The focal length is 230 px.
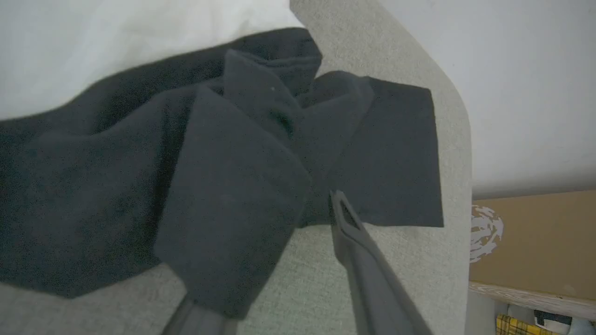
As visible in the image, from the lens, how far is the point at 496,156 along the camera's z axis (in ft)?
1.82

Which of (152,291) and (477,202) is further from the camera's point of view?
(477,202)

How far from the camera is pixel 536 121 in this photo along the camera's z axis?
0.43 metres

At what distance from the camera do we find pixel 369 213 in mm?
178

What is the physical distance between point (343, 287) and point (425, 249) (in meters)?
0.10

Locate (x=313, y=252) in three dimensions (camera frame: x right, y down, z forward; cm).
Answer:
(0.9, 4.2, 14.1)

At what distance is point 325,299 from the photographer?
0.14m

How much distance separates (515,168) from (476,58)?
1.159 feet

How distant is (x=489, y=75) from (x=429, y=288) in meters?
0.41

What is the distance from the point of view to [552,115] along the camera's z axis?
0.41 metres

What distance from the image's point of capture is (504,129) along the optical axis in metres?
0.48

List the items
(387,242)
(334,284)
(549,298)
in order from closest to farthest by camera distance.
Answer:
1. (334,284)
2. (387,242)
3. (549,298)

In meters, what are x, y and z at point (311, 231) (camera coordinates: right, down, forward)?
(0.008, 0.030, 0.143)

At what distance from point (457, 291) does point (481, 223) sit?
574 millimetres

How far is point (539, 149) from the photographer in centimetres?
48.9

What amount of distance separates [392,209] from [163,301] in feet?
0.56

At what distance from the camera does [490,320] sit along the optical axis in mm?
851

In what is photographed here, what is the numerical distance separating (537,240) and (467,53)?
19.16 inches

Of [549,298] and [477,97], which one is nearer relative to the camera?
[477,97]

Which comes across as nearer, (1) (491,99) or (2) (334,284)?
(2) (334,284)

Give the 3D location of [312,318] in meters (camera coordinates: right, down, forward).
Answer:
(0.008, 0.079, 0.132)

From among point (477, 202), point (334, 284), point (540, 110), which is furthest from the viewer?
point (477, 202)

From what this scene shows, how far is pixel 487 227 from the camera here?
0.64 m
